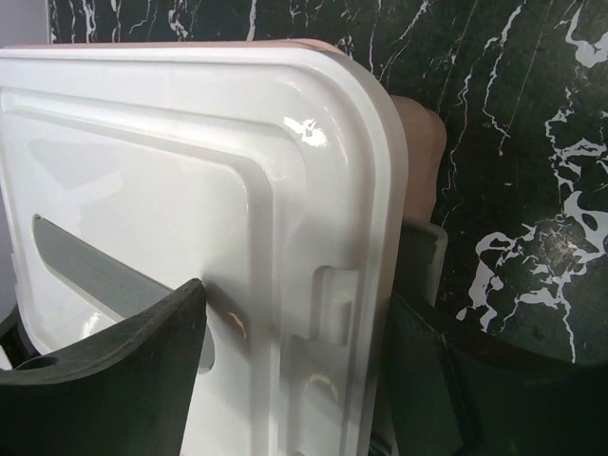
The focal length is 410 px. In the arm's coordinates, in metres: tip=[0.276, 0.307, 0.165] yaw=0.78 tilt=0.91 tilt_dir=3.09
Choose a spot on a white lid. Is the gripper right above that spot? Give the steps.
White lid: pixel (209, 157)
Spot straight below the gripper: (273, 280)
Offset right in the picture ≈ -0.013 m
Offset up in the picture ≈ 0.044 m
Picture right, in the arm's axes = (cos(yaw), sin(yaw)) = (cos(0.78), sin(0.78)) = (0.711, 0.703)
Picture up, in the arm's axes = (-sin(yaw), cos(yaw)) = (-0.703, 0.711)
Move = offset right · picture right + offset up · picture up = -0.013 · (0.711, 0.703) + 0.044 · (-0.703, 0.711) = (-0.040, 0.022) m
Goal = tip + move = (0.276, 0.307) + (-0.040, 0.022) = (0.236, 0.329) m
Length of the move = √((-0.040)² + 0.022²) = 0.046 m
Lined up (within 0.02 m)? 0.046 ≥ 0.02, so no
